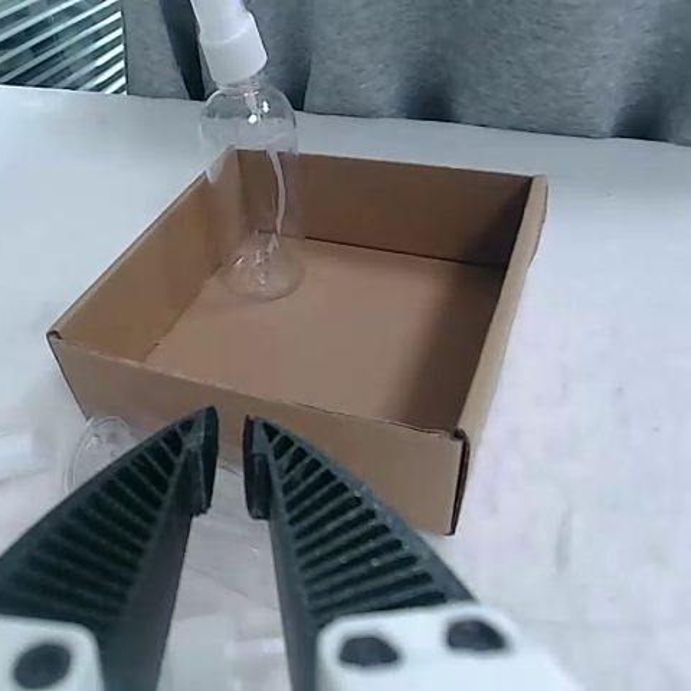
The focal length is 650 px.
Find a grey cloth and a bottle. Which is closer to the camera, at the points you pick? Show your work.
Grey cloth: pixel (588, 68), depth ≈ 40.6 cm
Bottle: pixel (249, 137), depth ≈ 30.2 cm
Compare the depths: 30.2 < 40.6
Closer to the camera: bottle
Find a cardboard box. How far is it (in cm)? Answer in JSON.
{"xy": [377, 360], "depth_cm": 30.4}
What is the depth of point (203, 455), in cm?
12.9
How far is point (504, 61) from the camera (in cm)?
42.3
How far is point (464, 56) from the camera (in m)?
0.433
